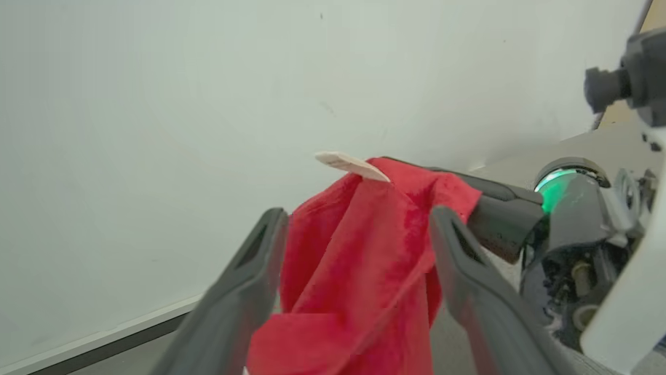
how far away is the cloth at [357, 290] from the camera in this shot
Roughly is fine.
Approx. 16 centimeters.
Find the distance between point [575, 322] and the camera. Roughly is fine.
Approx. 14 centimeters.
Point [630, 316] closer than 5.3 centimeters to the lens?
No.
